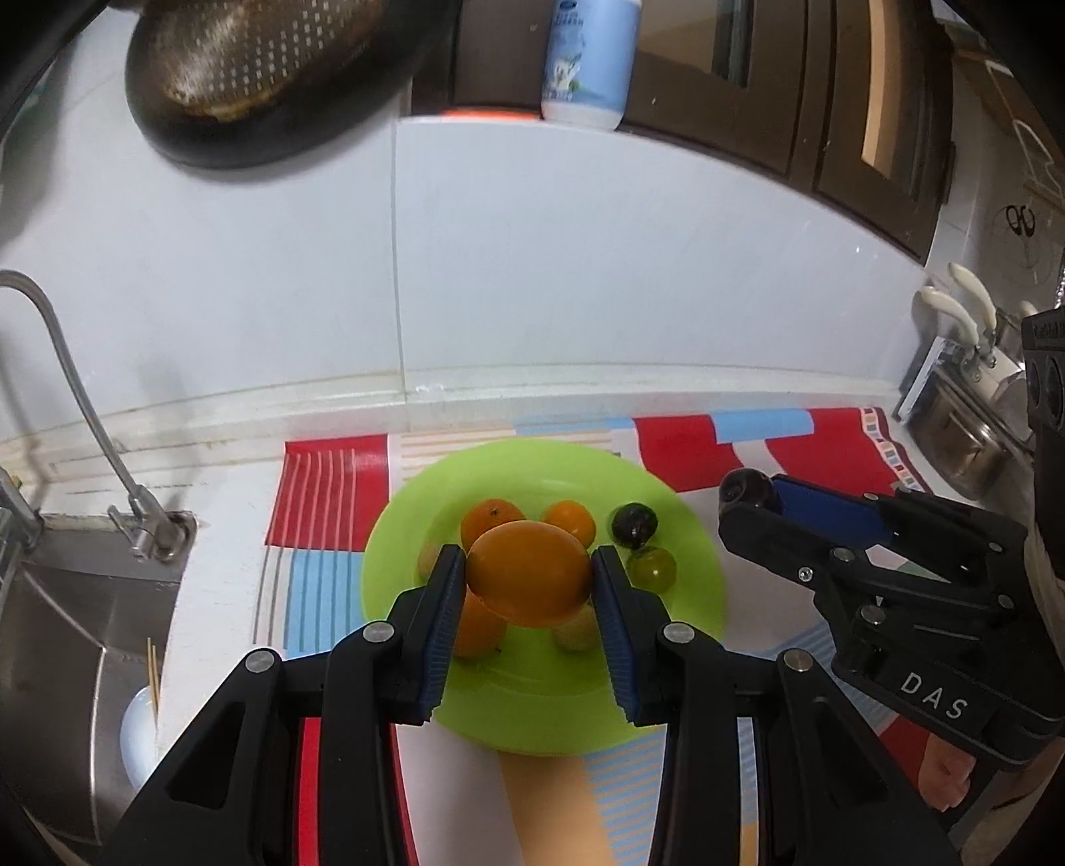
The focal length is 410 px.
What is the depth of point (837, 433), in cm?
38.5
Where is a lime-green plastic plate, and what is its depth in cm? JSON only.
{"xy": [534, 699], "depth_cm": 17.6}
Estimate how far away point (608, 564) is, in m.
0.102
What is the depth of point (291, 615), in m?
0.193
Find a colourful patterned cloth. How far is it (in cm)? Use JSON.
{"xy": [327, 482], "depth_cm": 26.6}
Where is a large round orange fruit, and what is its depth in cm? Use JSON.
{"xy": [530, 572], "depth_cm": 10.2}
